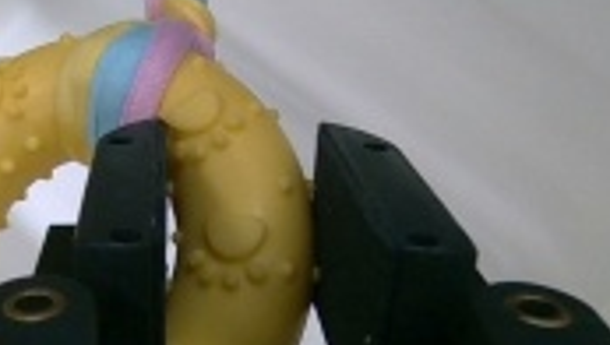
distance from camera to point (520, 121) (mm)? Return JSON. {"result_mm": 245}
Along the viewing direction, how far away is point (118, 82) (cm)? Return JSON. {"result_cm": 10.1}
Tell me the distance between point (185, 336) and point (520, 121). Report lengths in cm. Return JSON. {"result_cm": 17.4}
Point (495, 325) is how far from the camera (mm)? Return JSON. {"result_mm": 72}
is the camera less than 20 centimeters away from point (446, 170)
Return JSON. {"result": false}
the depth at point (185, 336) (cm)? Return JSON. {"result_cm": 9.3}
